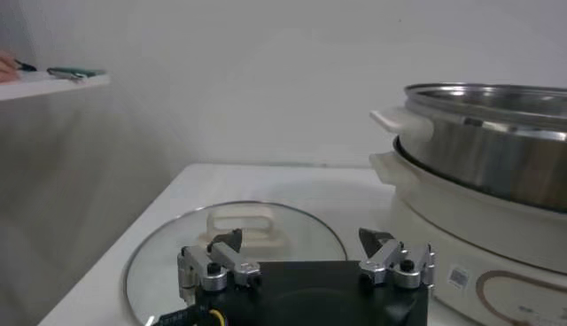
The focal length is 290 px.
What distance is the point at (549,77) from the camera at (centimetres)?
61.1 centimetres
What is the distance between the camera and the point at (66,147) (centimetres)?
70.7 centimetres
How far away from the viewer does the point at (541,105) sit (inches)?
15.7 inches
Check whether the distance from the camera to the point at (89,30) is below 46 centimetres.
no
